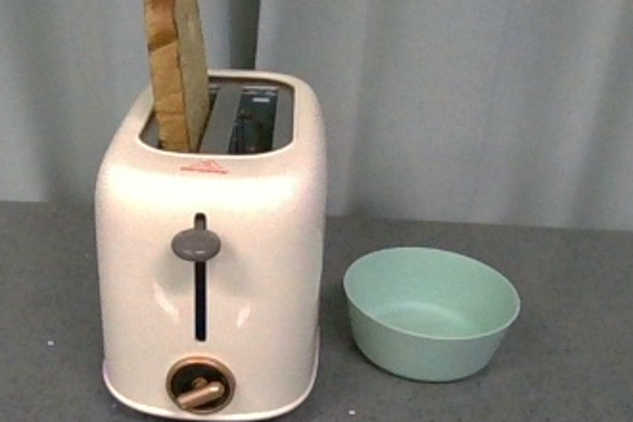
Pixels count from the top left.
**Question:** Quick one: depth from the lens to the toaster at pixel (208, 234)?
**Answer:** 37.7 cm

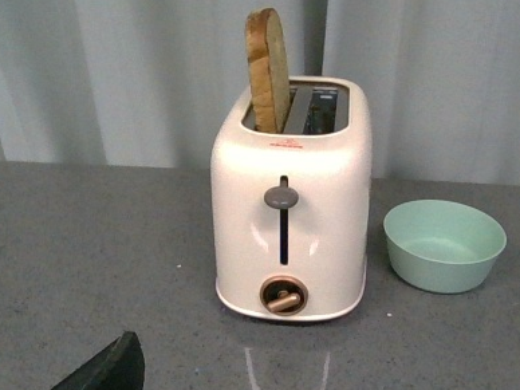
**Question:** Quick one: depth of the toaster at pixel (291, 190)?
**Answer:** 38.0 cm

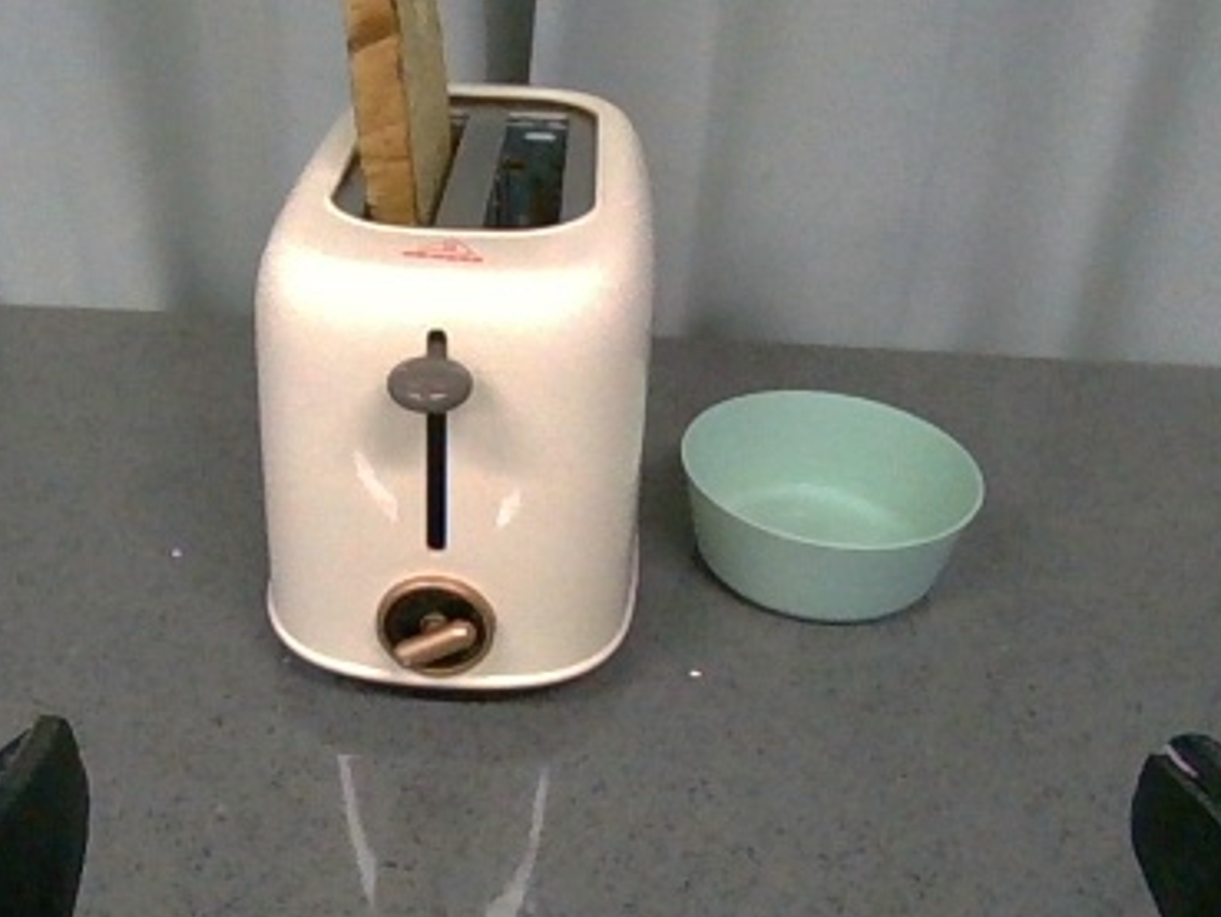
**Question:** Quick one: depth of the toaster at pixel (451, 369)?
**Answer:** 38.0 cm

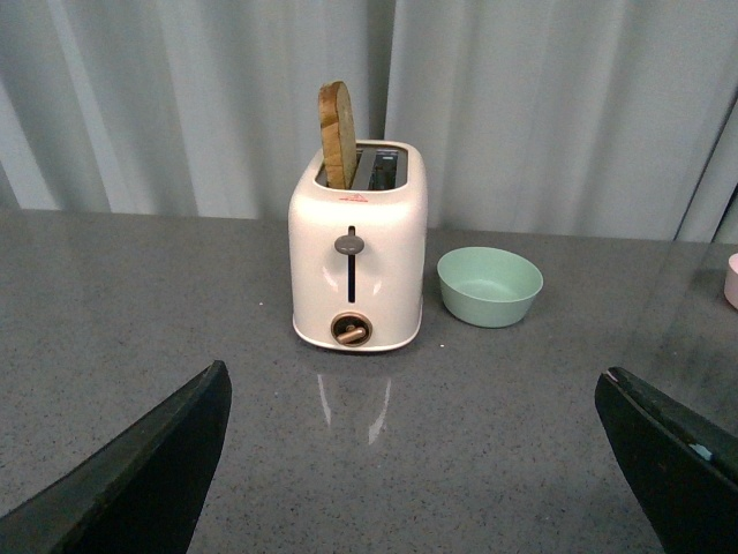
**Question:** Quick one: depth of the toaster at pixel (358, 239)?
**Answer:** 37.6 cm

